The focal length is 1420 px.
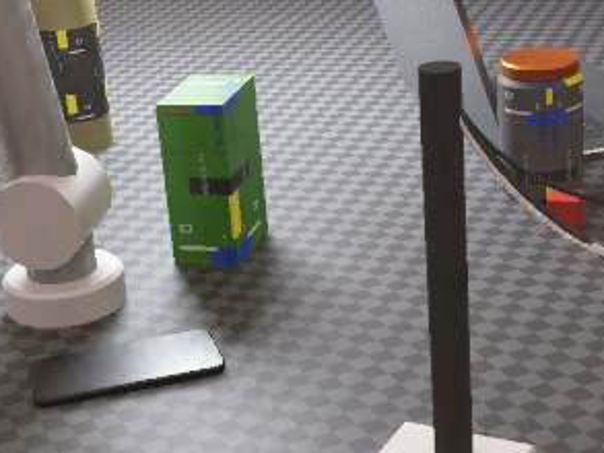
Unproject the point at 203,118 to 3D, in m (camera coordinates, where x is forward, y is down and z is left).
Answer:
(1.265, -0.096, 0.088)

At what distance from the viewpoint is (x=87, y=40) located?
1620 mm

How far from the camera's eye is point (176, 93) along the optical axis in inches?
51.22

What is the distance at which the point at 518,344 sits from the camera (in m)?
1.136

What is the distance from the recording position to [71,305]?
47.77 inches

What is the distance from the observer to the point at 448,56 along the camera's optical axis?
1.521 metres

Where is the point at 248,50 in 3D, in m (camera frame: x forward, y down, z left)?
(2.034, -0.251, 0.077)

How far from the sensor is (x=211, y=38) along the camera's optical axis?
2116mm

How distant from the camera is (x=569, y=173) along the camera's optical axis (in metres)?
1.401

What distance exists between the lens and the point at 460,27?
1423 mm
